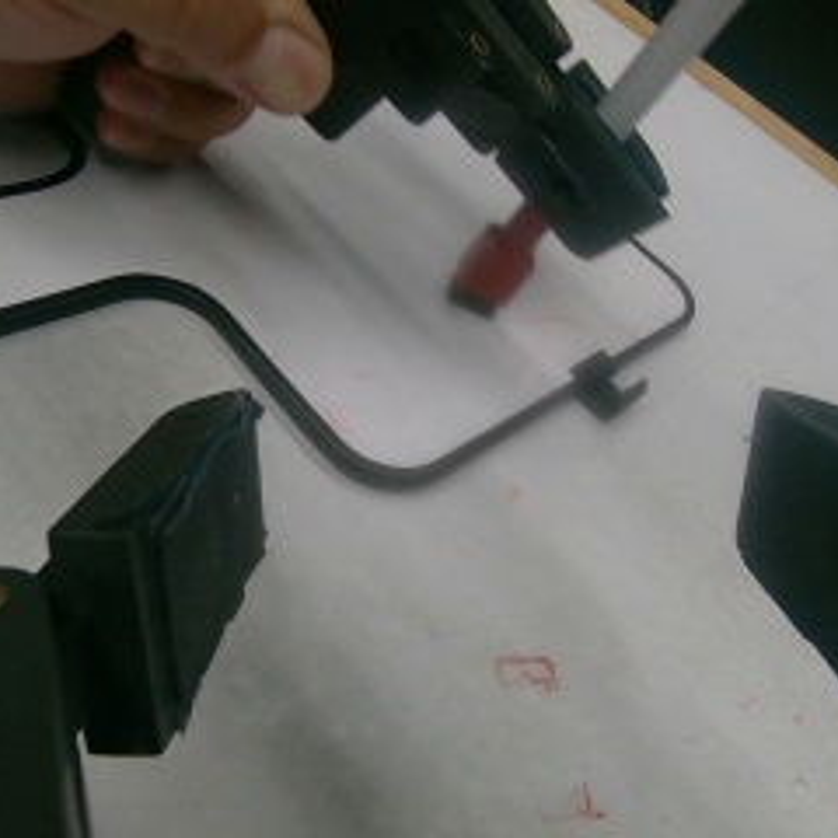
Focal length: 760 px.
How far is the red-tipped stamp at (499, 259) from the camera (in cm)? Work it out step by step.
Real span: about 1.6 cm
Endpoints: (477, 243), (525, 279)
Span in pixels = sqrt((525 - 477)^2 + (279 - 243)^2) = 60 px
Depth = focal length * real span / span in pixels = 760 * 1.6 / 60 = 20.3 cm
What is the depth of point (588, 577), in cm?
18.2
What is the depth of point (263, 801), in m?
0.128
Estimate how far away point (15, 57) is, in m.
0.160
